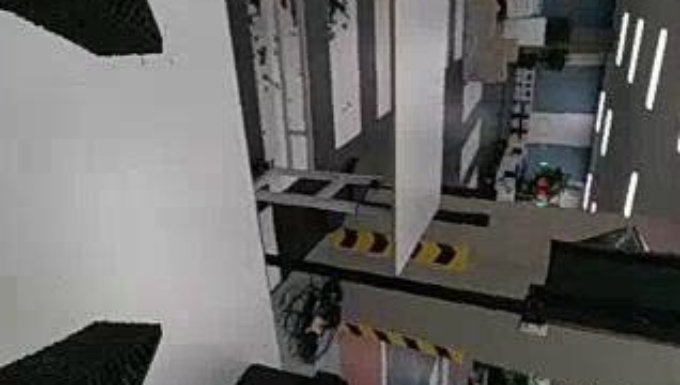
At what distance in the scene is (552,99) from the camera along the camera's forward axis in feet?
38.659

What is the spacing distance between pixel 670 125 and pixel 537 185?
16.044 ft

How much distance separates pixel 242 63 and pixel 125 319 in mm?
1496

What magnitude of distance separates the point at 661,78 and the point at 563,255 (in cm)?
649.3

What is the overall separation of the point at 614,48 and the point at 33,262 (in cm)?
1256.2

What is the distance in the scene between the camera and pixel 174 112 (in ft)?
1.566

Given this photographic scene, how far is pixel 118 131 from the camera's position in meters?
0.416

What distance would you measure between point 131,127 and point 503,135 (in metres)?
12.184

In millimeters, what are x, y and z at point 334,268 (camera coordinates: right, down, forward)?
(-23, 311, 1907)

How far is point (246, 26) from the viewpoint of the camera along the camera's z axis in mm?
1788

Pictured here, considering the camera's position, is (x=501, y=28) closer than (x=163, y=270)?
No

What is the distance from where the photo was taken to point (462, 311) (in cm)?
265.6

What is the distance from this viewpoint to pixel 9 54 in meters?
0.323

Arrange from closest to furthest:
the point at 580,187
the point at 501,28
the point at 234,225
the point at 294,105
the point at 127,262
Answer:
the point at 127,262, the point at 234,225, the point at 294,105, the point at 501,28, the point at 580,187

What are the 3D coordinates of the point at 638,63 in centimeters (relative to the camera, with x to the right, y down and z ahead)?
(510.5, -222.2, 792.8)

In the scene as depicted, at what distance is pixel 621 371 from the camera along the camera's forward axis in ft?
7.805

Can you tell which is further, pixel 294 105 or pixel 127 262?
pixel 294 105

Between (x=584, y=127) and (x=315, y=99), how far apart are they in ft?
35.951

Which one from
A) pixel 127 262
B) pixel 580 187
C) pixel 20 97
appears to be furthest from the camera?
pixel 580 187

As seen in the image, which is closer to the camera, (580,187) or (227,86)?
(227,86)

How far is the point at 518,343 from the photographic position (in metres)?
2.579

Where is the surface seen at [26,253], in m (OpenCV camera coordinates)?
(-0.241, 0.047, 0.352)

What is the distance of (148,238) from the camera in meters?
0.465
